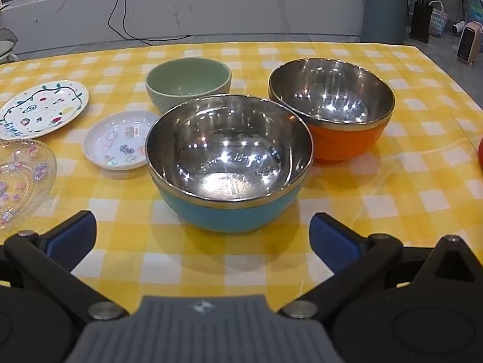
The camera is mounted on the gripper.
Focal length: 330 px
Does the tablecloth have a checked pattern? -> Yes, it does
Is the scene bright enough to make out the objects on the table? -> Yes, it's well lit
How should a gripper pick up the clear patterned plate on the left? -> Grip it gently by the rim and keep it level, as it may be fragile.
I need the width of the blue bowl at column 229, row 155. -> 115 millimetres.
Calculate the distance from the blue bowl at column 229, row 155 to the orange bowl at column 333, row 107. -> 132 millimetres.
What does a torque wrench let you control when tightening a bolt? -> The torque applied
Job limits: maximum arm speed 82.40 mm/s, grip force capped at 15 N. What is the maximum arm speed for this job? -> 82.40 mm/s
